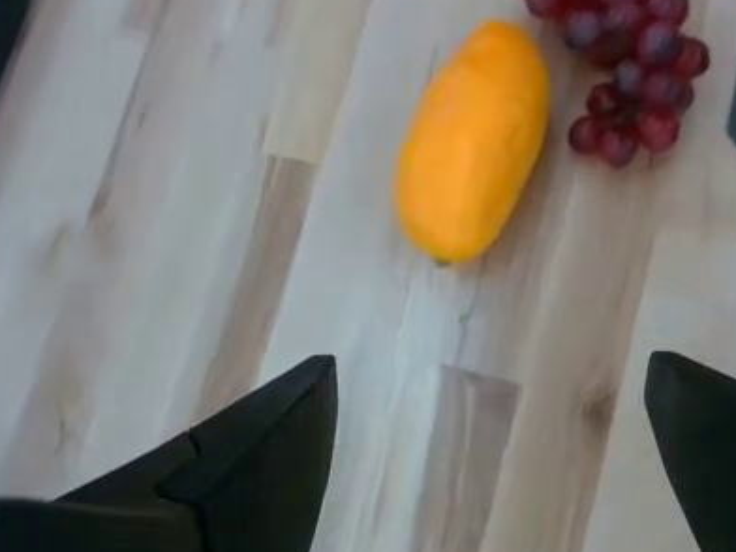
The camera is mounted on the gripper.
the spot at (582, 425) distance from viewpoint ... 27.0 centimeters.
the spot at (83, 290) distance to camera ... 36.2 centimeters.
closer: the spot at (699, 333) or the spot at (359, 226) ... The spot at (699, 333).
